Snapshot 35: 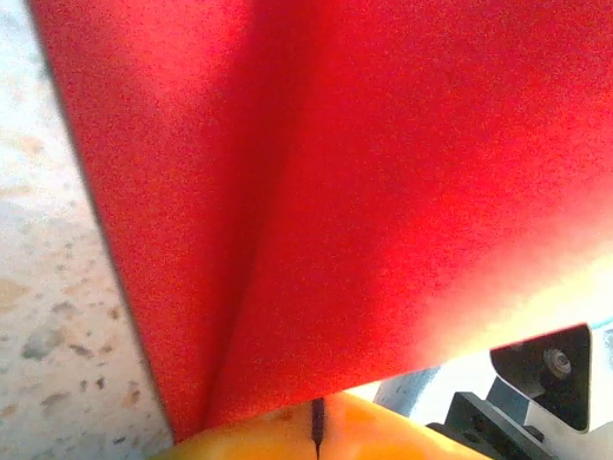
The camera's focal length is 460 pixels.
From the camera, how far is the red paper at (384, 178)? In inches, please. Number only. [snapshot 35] 2.3
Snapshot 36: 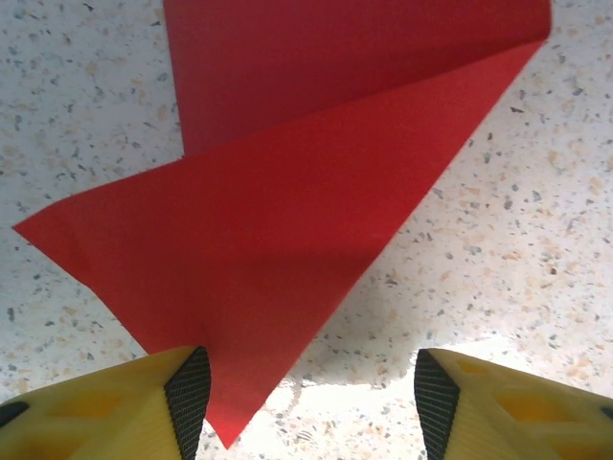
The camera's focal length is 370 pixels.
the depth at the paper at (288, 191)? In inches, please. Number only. 4.6
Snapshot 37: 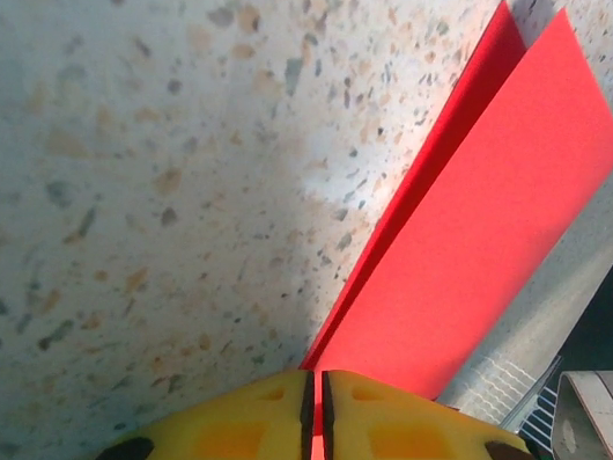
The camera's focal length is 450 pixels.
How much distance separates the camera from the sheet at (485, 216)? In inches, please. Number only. 4.7
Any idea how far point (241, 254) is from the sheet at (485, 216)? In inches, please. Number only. 3.1
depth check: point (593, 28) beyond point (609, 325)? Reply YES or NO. NO
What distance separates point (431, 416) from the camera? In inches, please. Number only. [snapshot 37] 2.7
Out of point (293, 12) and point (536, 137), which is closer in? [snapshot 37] point (293, 12)
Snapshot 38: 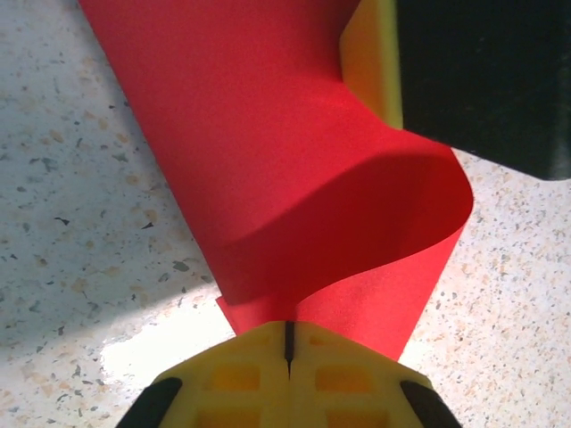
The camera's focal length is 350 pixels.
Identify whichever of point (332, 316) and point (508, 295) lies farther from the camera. point (508, 295)
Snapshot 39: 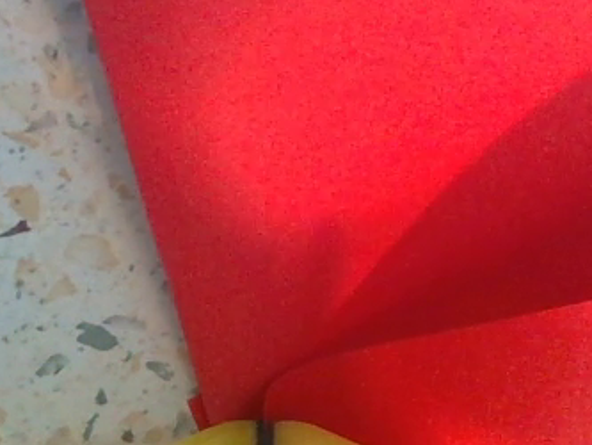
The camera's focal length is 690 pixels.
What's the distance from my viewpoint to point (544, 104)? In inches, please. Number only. 3.7
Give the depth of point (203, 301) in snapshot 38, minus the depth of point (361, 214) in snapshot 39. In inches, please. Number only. 1.0
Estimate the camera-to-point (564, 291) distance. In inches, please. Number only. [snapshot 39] 4.1
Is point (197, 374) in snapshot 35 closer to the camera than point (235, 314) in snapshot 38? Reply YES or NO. YES
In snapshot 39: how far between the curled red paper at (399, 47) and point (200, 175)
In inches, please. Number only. 1.1
